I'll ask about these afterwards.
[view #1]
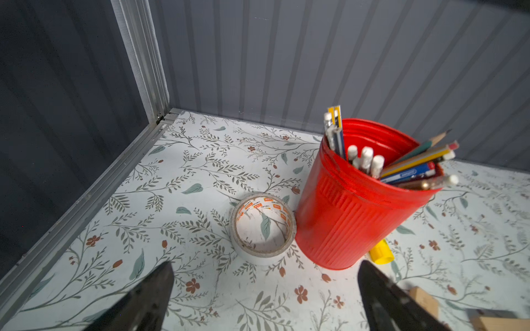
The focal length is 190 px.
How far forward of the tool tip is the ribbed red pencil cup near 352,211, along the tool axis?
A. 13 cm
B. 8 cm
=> B
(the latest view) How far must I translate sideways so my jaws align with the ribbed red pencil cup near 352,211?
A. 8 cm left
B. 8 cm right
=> B
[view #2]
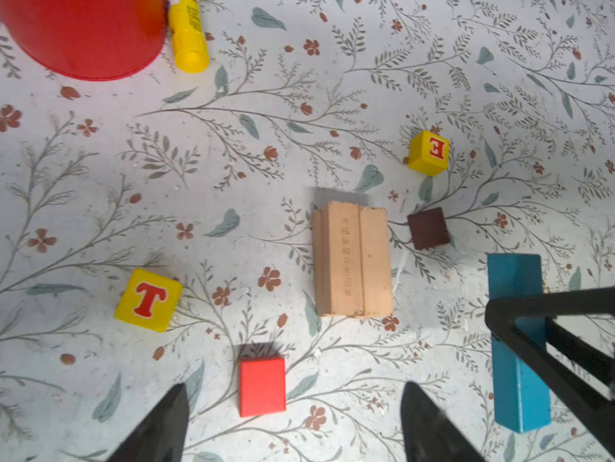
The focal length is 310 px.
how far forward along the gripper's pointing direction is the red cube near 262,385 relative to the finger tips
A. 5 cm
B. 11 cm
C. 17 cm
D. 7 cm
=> D
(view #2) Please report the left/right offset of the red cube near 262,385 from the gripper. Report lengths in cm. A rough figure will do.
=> 2 cm left
